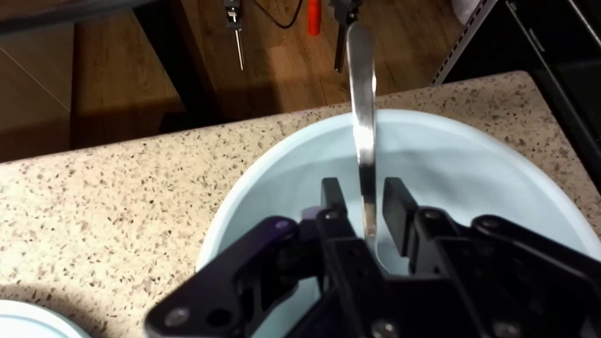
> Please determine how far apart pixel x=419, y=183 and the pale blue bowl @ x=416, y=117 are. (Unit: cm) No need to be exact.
around 5 centimeters
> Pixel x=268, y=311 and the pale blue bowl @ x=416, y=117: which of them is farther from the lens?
the pale blue bowl @ x=416, y=117
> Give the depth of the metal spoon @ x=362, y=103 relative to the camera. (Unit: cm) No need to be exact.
around 17 centimeters
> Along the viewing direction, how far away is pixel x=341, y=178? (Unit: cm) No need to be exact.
around 21 centimeters
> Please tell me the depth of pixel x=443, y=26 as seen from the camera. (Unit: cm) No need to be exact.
around 132 centimeters
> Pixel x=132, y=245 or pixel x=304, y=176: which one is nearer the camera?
pixel x=304, y=176
